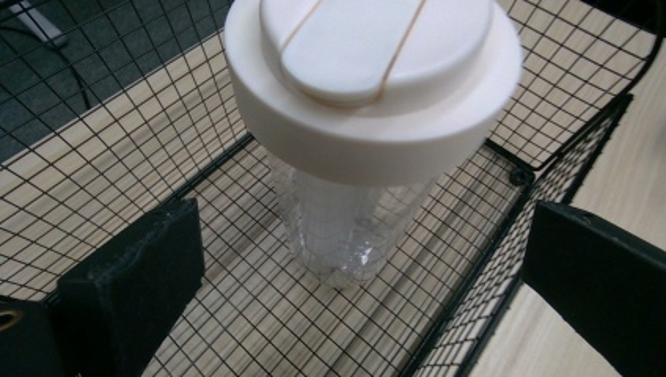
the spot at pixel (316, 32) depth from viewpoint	3.3 inches
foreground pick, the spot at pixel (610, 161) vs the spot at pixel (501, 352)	the spot at pixel (501, 352)
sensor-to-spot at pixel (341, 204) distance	4.7 inches
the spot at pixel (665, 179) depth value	11.5 inches
